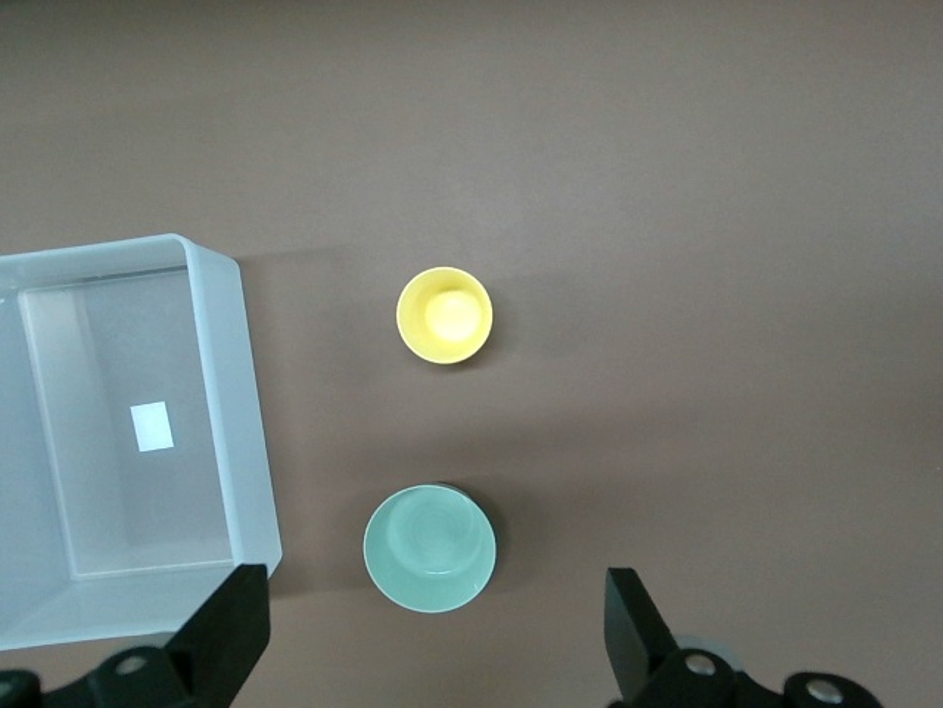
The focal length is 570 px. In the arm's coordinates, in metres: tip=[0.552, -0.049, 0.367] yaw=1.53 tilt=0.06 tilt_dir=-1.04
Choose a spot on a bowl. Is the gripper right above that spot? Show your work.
Bowl: pixel (429, 550)
Where the gripper would land: (486, 377)
Error right in the image ≈ -0.058 m
Error up in the image ≈ -0.171 m
Image right, in the arm's axes = (cos(yaw), sin(yaw)) = (cos(1.53), sin(1.53)) = (0.041, 0.999)
Image up, in the arm's axes = (-sin(yaw), cos(yaw)) = (-0.999, 0.041)
Move = error right × image right + error up × image up = -0.058 × (0.041, 0.999) + (-0.171) × (-0.999, 0.041) = (0.168, -0.065) m
Target = tip + move = (0.552, -0.049) + (0.168, -0.065) = (0.720, -0.114) m
Length of the move = √(0.168² + (-0.065)²) = 0.180 m
Lined up (within 0.02 m)? 0.180 ≥ 0.02, so no
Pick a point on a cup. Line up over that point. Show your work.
Cup: pixel (444, 313)
Where the gripper would land: (486, 377)
Error right in the image ≈ -0.038 m
Error up in the image ≈ 0.060 m
Image right, in the arm's axes = (cos(yaw), sin(yaw)) = (cos(1.53), sin(1.53)) = (0.041, 0.999)
Image up, in the arm's axes = (-sin(yaw), cos(yaw)) = (-0.999, 0.041)
Move = error right × image right + error up × image up = -0.038 × (0.041, 0.999) + 0.060 × (-0.999, 0.041) = (-0.061, -0.036) m
Target = tip + move = (0.552, -0.049) + (-0.061, -0.036) = (0.491, -0.085) m
Length of the move = √((-0.061)² + (-0.036)²) = 0.071 m
Lined up before the move (within 0.02 m)? 0.071 ≥ 0.02, so no
